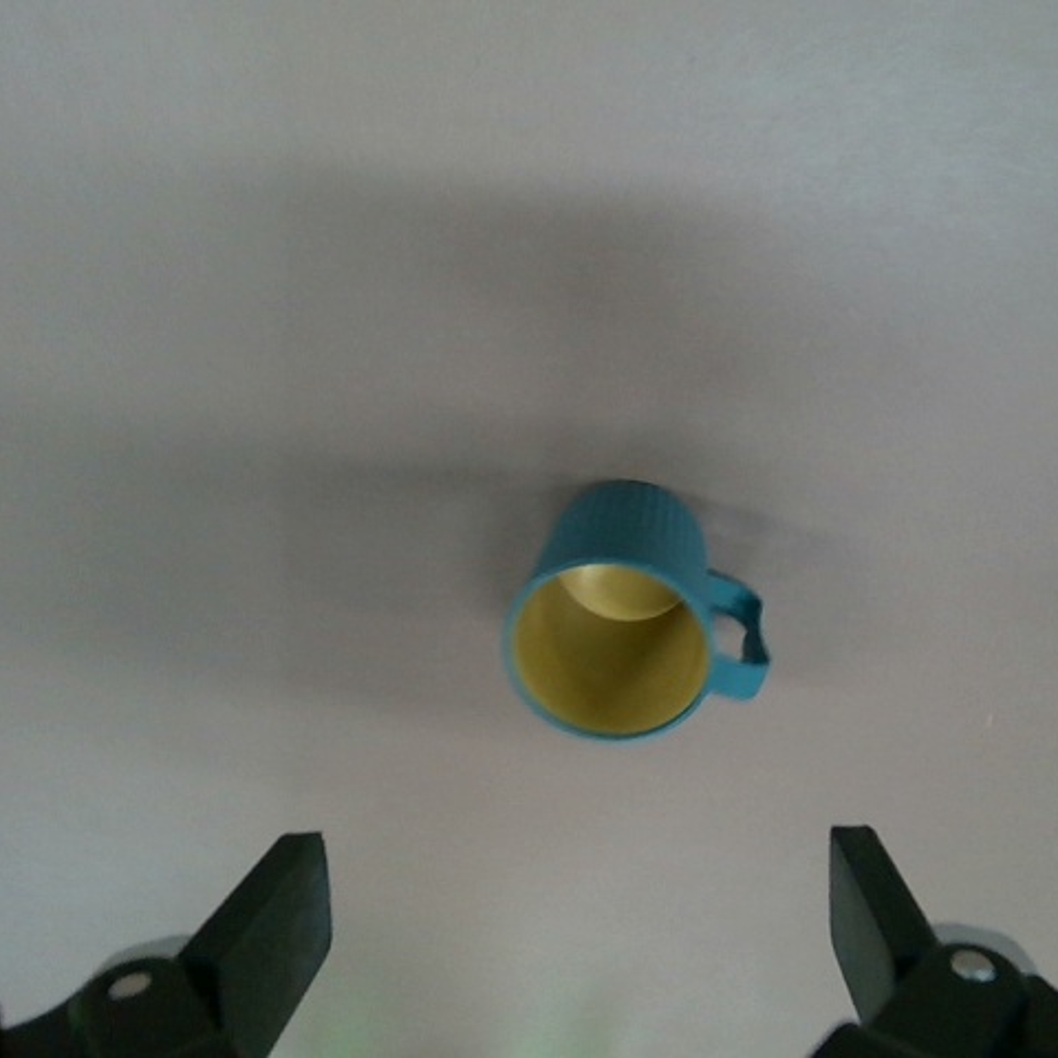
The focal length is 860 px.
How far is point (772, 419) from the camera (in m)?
0.38
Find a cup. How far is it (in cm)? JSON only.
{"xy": [613, 655], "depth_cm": 39.4}
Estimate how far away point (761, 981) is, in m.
0.51
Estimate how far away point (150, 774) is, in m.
0.49
